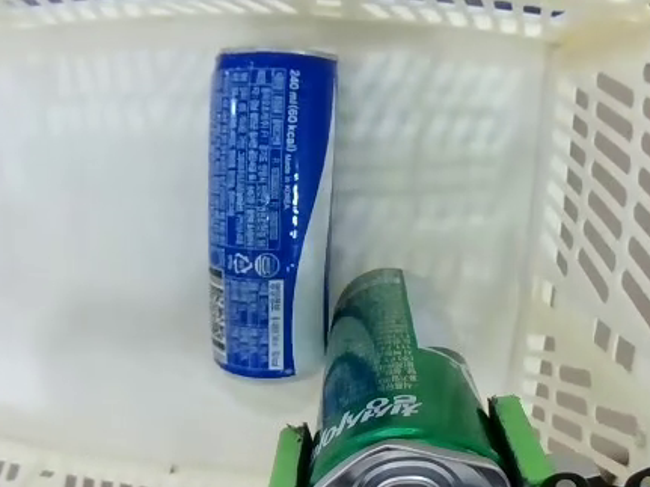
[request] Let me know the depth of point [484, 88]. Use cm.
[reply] About 23.6cm
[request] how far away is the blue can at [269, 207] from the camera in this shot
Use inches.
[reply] About 8.0in
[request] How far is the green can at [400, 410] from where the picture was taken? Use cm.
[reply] About 11.4cm
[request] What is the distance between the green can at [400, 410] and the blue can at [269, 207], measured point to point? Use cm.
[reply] About 10.9cm
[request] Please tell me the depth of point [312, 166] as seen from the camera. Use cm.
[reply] About 20.5cm
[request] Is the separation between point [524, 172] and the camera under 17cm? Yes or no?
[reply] No
